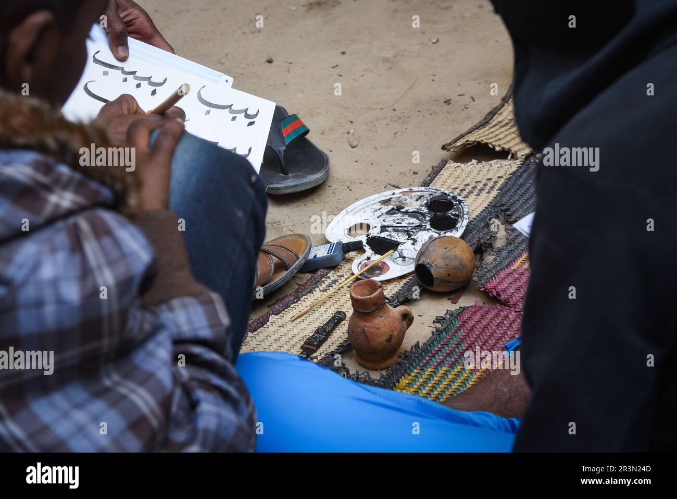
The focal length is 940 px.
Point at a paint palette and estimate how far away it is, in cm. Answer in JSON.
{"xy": [397, 226], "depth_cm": 163.5}
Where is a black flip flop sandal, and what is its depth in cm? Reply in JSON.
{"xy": [291, 157], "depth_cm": 181.9}
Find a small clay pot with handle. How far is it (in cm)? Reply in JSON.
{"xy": [376, 325], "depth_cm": 135.4}
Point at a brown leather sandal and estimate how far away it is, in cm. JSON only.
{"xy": [279, 262], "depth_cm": 156.1}
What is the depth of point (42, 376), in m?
0.849
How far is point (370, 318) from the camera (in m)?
1.360
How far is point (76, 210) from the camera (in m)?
0.863
